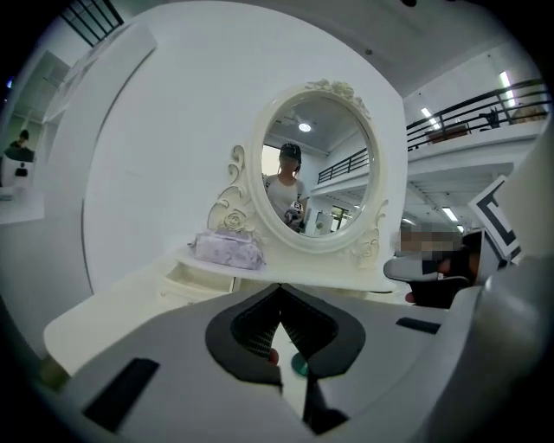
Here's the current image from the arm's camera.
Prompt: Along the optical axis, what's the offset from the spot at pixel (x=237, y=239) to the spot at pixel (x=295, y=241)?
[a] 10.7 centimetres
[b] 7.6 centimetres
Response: a

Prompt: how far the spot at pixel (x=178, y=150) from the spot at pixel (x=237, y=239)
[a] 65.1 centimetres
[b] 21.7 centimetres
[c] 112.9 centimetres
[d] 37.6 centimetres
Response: d

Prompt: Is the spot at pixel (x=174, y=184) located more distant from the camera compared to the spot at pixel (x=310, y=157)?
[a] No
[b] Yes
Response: a

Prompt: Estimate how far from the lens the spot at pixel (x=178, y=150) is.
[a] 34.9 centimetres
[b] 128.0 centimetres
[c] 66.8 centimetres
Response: a

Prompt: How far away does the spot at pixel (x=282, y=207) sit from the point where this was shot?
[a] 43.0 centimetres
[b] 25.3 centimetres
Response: a

